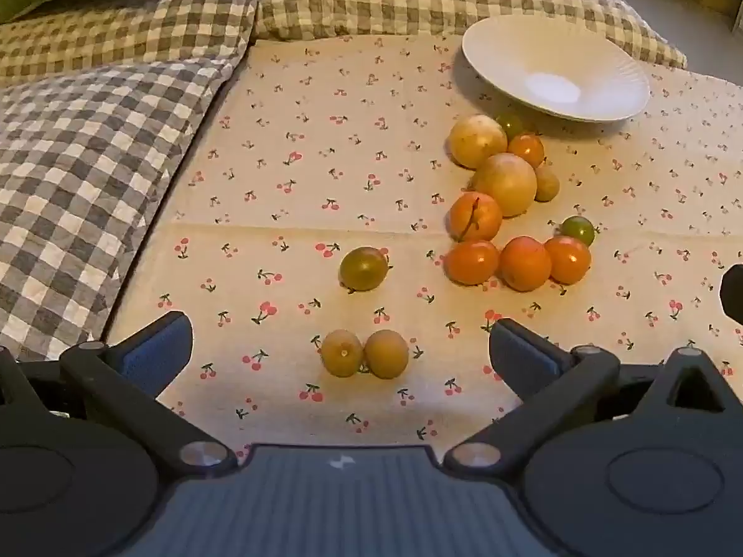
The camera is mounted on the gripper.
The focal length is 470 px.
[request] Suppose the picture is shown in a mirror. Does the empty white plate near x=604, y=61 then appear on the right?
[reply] no
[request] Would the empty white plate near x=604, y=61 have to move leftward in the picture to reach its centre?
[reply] yes
